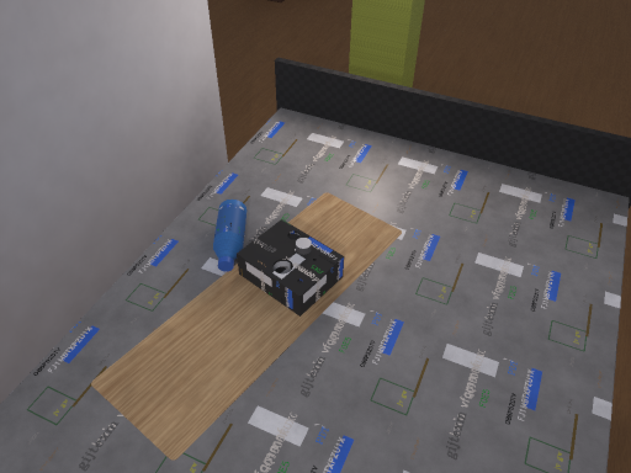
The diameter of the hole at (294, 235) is 2.5 cm.
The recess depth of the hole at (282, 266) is 2.0 cm.
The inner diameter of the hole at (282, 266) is 3.7 cm.
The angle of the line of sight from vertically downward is 45 degrees.
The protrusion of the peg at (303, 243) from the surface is 1.6 cm.
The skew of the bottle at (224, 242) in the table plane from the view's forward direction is 2 degrees.
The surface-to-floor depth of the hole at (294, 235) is 0.7 cm.
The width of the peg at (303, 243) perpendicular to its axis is 2.9 cm.
